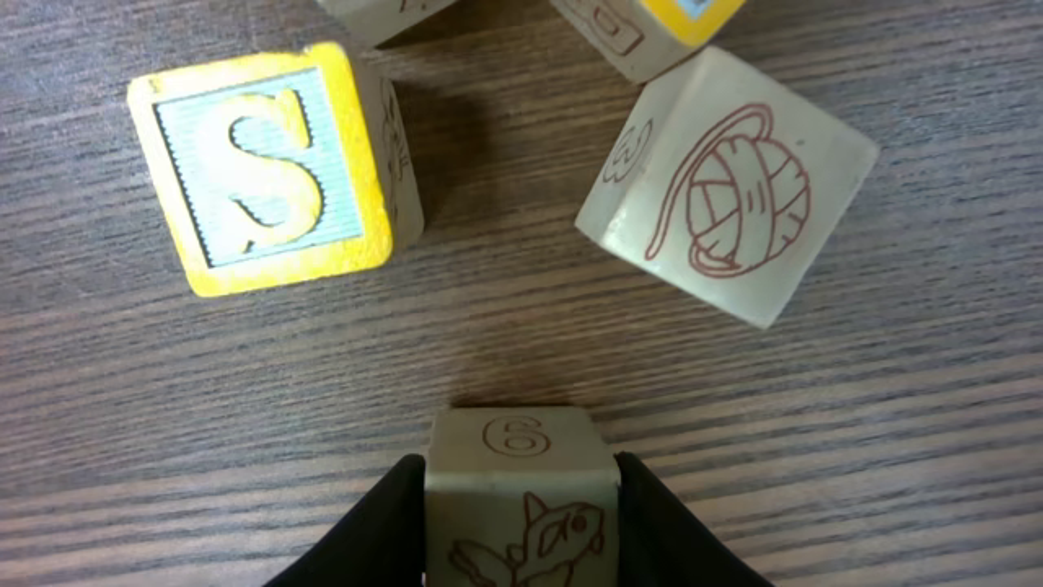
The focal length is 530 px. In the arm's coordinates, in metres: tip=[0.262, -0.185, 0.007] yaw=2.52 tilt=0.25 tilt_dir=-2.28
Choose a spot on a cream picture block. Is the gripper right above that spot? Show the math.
Cream picture block: at (722, 194)
Going straight down, the gripper lands at: (517, 482)
Error right in the image ≈ 0.027 m
Error up in the image ≈ 0.051 m
Image right, in the arm's axes = (cos(yaw), sin(yaw)) = (cos(2.52), sin(2.52)) = (-0.813, 0.582)
Image up, in the arm's axes = (-sin(yaw), cos(yaw)) = (-0.582, -0.813)
Move = error right × image right + error up × image up = 0.027 × (-0.813, 0.582) + 0.051 × (-0.582, -0.813) = (-0.052, -0.026) m
Target = tip + move = (0.262, -0.185) + (-0.052, -0.026) = (0.210, -0.211) m
Length of the move = √((-0.052)² + (-0.026)²) = 0.058 m
Lined up (within 0.02 m)? 0.058 ≥ 0.02, so no
